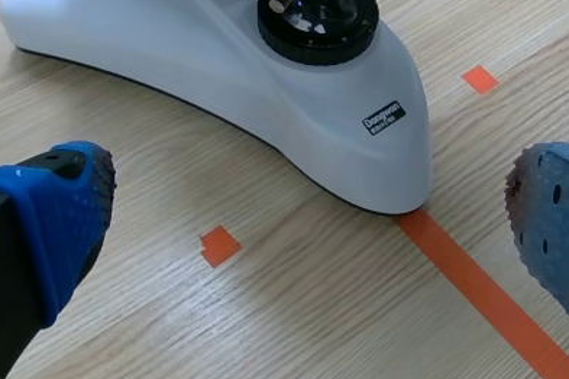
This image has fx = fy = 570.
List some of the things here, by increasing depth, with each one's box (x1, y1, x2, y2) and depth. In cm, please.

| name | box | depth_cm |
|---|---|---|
| orange tape | [201, 226, 242, 268] | 31.9 |
| orange tape | [463, 67, 500, 95] | 39.2 |

